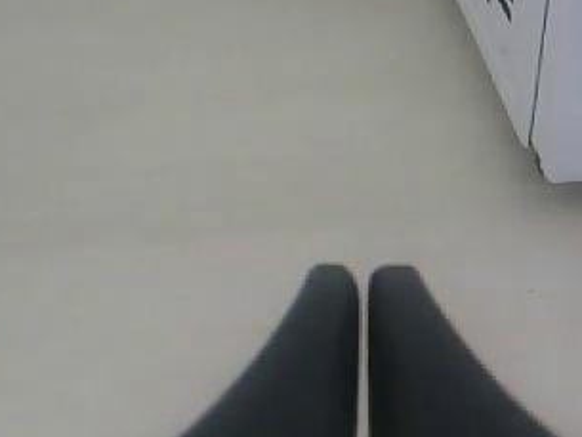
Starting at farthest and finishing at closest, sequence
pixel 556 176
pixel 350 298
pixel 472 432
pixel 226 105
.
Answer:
pixel 226 105, pixel 556 176, pixel 350 298, pixel 472 432

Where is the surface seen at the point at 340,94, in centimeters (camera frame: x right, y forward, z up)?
(2.7, 51.2, 6.8)

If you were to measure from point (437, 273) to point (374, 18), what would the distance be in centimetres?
23.7

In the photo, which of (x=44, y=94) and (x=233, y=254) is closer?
(x=233, y=254)

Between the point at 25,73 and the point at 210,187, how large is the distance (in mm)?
163

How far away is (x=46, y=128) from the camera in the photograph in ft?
1.64

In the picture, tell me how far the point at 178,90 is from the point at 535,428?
1.525 feet

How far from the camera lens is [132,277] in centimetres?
40.8

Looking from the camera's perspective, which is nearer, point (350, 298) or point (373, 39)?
point (350, 298)

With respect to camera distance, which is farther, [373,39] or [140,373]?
[373,39]

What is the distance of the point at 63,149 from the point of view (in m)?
0.48

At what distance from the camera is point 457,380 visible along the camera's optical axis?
85 millimetres

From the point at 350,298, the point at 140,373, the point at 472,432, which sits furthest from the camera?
the point at 140,373

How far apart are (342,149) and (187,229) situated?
9.2 centimetres

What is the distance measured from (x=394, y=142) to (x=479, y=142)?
4.4 centimetres

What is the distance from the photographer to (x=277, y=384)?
0.282 ft

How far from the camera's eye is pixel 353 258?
0.41m

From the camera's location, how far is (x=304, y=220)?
1.411 feet

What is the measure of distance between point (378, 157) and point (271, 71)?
10.5 cm

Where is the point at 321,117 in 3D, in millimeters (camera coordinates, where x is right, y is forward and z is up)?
(16, 495, 53)

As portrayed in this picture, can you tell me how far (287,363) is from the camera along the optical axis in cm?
9.0

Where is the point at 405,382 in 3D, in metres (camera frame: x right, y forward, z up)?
(0.010, 0.085, -0.015)

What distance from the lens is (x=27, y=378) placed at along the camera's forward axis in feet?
1.21
